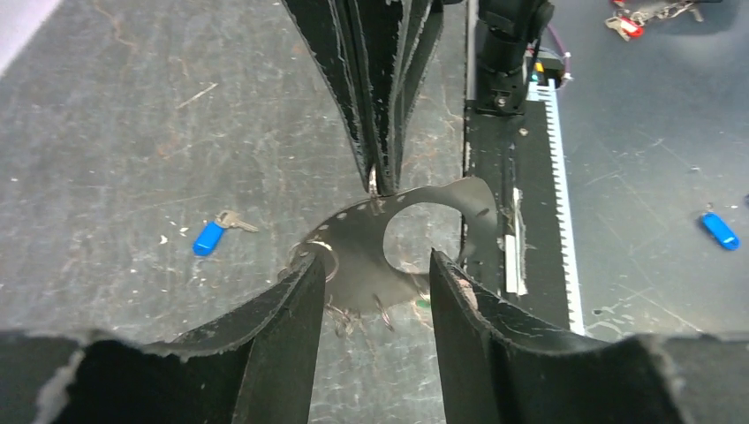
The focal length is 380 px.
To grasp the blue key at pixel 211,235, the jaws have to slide left.
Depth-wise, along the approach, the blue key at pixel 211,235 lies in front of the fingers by 7.2 inches.
